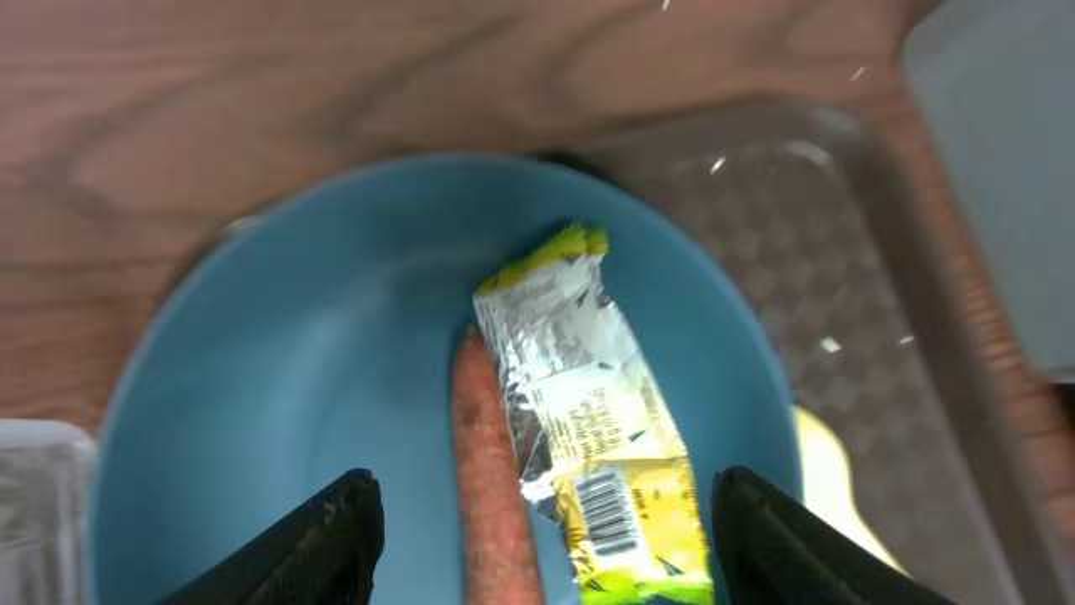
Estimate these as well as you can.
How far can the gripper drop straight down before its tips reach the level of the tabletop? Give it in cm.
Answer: 11.2 cm
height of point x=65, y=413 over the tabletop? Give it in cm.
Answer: 0.0 cm
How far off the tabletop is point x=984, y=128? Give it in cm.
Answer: 2.0 cm
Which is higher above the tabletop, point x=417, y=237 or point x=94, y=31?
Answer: Point x=417, y=237
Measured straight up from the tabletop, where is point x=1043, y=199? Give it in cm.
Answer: 2.9 cm
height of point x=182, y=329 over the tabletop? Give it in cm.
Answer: 4.6 cm
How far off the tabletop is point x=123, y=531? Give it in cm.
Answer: 4.3 cm
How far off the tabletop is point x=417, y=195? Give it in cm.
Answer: 3.9 cm
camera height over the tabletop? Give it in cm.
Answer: 21.2 cm
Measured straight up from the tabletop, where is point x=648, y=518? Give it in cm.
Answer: 3.3 cm
